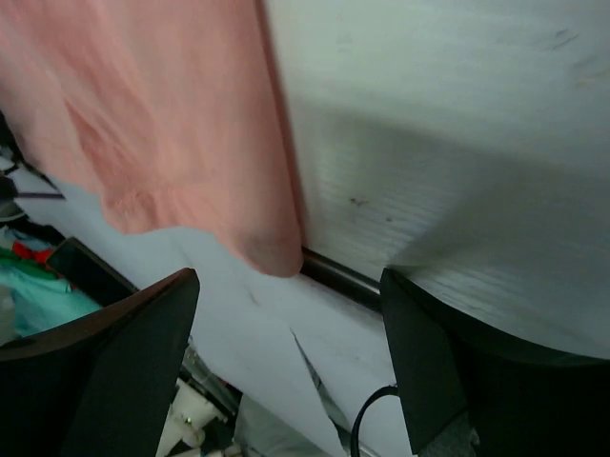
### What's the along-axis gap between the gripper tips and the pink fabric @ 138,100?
Around 6.6 cm forward.

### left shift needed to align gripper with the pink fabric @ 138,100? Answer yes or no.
yes

